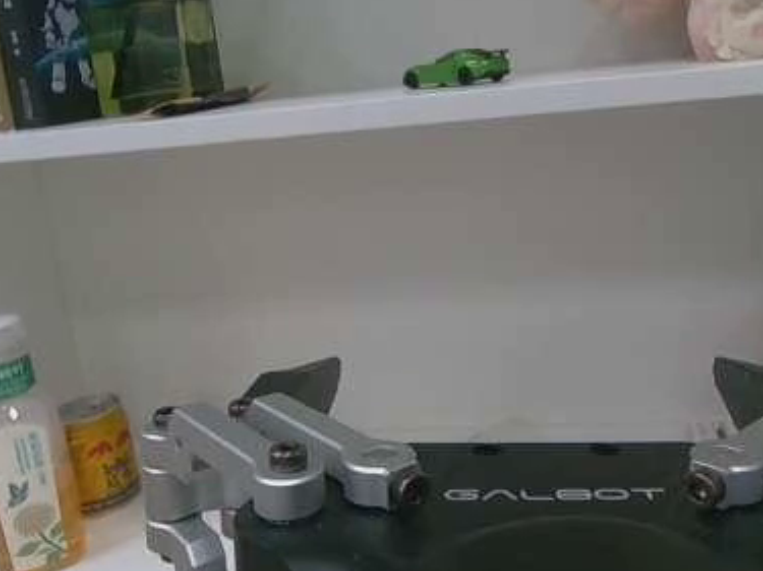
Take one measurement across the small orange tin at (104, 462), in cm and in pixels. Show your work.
Real span ≈ 9.7 cm
Edges: (89, 397), (114, 504)
Span in the image = √((114 − 89)² + (504 − 397)²) = 110 px
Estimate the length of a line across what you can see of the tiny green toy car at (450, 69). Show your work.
Real span ≈ 7.8 cm
Edges: (404, 75), (509, 62)
Span in the image = √((509 − 404)² + (75 − 62)²) = 106 px
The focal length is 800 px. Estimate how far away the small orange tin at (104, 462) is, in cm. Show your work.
Distance from the camera = focal length × real span ÷ span in the image = 800 × 9.7 ÷ 110 = 70.5 cm
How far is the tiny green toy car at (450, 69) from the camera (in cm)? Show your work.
Distance from the camera = focal length × real span ÷ span in the image = 800 × 7.8 ÷ 106 = 58.9 cm
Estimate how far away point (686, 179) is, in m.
0.710
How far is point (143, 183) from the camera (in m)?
0.789
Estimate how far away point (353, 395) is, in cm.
79.9
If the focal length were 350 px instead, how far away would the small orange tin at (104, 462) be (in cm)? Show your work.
Distance from the camera = focal length × real span ÷ span in the image = 350 × 9.7 ÷ 110 = 30.9 cm
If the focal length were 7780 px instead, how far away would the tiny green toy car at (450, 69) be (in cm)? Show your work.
Distance from the camera = focal length × real span ÷ span in the image = 7780 × 7.8 ÷ 106 = 572.5 cm
